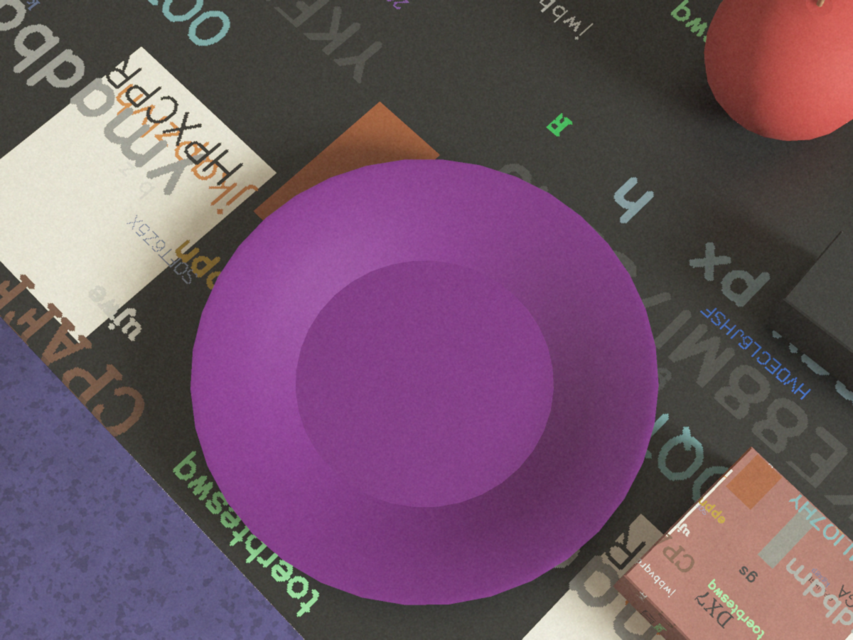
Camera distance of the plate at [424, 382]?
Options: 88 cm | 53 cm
53 cm
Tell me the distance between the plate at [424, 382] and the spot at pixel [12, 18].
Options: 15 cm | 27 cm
27 cm
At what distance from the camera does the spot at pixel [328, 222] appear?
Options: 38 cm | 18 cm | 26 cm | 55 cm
55 cm
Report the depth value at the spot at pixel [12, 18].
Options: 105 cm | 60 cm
60 cm
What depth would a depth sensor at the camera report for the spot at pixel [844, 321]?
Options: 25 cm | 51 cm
51 cm
